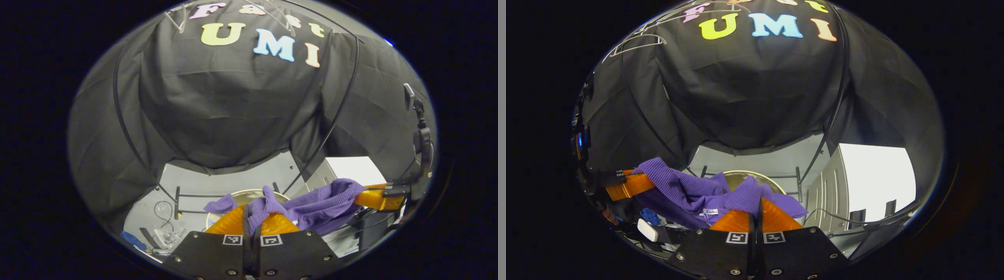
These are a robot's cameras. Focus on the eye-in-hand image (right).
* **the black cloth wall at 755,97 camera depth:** 82.4 centimeters.
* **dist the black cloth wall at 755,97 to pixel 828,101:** 62.3 centimeters.
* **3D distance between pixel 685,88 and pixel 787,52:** 76.0 centimeters.
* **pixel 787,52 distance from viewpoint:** 57.9 centimeters.
